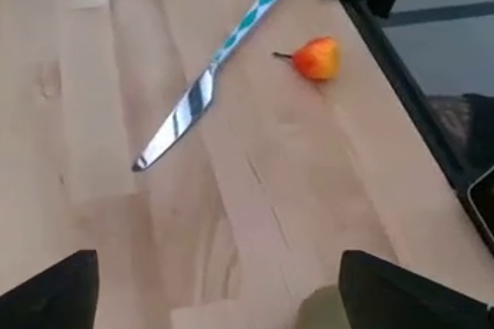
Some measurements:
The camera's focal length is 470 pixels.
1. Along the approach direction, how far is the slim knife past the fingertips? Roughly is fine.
24 cm
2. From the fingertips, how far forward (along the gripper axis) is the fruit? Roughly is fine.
25 cm
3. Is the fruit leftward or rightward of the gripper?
right
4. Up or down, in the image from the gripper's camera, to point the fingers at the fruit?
up
